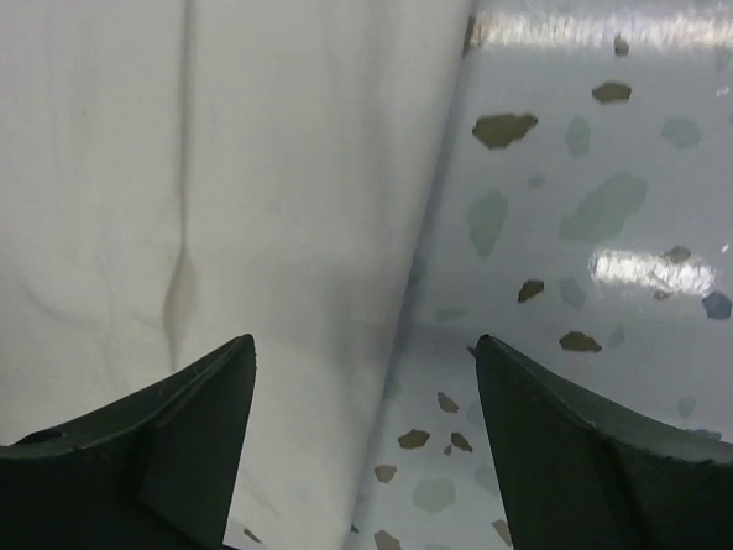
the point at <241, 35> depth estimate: 17 cm.
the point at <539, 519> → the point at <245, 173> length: 15 cm.
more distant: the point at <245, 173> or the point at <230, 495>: The point at <245, 173>.
